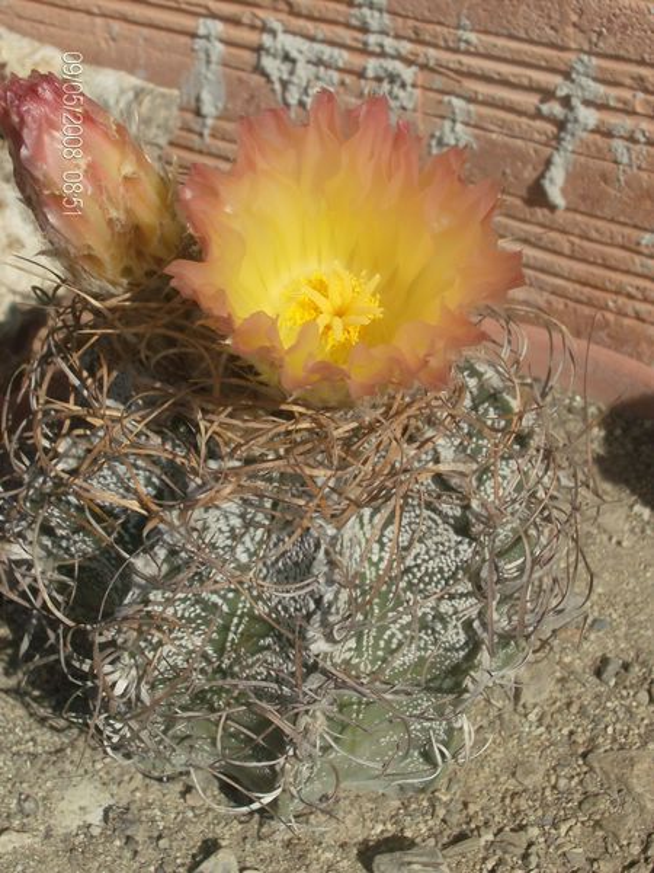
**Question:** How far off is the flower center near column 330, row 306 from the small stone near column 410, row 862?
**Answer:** 13.6 centimeters

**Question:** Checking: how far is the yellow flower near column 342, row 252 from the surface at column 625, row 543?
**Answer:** 15.7 centimeters

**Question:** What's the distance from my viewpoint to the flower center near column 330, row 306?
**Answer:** 36.5 centimeters

